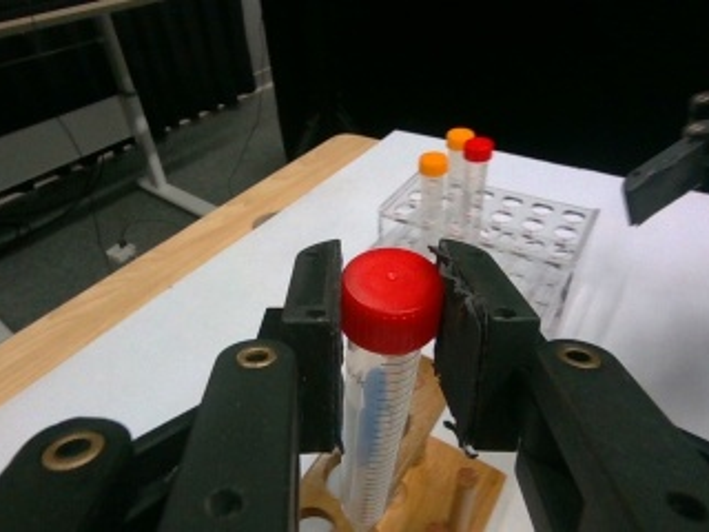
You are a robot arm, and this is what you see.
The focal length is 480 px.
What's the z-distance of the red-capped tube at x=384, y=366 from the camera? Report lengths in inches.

3.8 inches

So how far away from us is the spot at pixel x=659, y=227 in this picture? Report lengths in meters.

0.470 meters

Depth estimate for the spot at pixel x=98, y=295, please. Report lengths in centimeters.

47.0 centimeters

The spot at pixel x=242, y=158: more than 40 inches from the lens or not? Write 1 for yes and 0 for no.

1

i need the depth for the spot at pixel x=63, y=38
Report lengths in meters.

1.768 meters

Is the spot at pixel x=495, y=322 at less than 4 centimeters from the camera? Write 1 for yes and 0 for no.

0

